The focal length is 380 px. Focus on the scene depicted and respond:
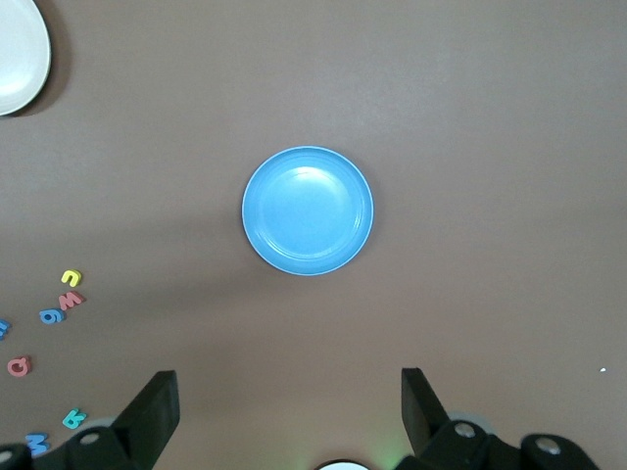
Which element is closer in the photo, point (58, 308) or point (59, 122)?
point (59, 122)

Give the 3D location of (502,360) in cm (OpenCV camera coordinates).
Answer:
(32.7, 21.8, 66.0)

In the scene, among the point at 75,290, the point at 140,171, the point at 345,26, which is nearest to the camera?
the point at 345,26

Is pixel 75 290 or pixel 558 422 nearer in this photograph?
pixel 75 290

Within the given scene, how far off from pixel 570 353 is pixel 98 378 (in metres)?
0.824

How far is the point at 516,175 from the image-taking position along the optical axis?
0.591m

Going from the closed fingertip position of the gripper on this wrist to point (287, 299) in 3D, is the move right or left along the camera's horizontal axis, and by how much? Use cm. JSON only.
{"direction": "left", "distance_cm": 3.6}

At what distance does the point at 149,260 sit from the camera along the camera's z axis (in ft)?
1.988

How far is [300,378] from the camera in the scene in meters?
0.658

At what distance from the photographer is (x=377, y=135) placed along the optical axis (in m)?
0.574

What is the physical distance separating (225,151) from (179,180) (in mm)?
85

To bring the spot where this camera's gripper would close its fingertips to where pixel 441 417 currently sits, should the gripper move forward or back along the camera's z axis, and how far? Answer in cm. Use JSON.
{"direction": "back", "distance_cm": 4.9}

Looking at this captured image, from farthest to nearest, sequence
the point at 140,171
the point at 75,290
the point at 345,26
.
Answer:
the point at 75,290 → the point at 140,171 → the point at 345,26

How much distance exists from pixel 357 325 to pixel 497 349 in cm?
25.1

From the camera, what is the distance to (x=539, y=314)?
64.3cm

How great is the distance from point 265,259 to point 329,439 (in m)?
0.362

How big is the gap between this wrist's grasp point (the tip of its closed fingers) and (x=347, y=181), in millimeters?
446

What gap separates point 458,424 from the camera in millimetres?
107

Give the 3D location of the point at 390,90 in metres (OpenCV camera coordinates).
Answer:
(0.111, -0.217, 0.560)

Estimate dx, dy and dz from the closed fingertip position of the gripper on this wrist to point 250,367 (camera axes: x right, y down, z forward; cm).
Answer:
(-10.2, 16.6, 48.7)

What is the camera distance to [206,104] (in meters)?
0.558

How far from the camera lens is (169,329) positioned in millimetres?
632

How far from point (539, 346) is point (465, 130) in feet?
1.301

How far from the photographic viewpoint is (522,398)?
2.222ft

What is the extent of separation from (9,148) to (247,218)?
1.219ft

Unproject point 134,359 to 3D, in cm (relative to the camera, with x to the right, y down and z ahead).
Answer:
(-30.9, 21.0, 64.2)
